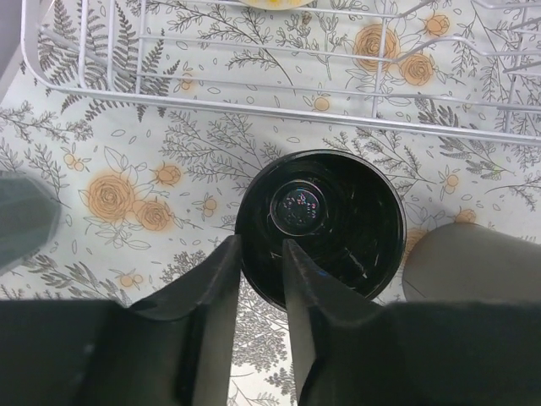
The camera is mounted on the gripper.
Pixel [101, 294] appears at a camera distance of 307 mm.
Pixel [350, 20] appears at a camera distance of 278 mm.
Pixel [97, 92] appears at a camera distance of 168 mm.
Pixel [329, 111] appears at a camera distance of 289 mm.
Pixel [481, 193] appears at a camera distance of 303 mm.
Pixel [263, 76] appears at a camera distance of 283 mm.
